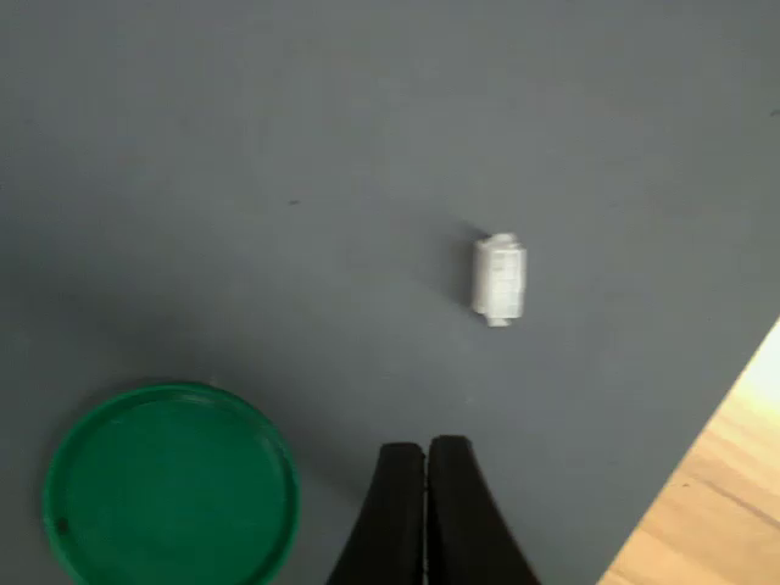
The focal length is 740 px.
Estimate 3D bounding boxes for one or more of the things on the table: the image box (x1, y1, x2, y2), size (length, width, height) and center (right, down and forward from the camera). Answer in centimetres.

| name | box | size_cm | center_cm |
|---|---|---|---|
| small white plastic block | [473, 233, 526, 327] | [3.0, 1.4, 2.3] | [3.7, -0.5, 25.3] |

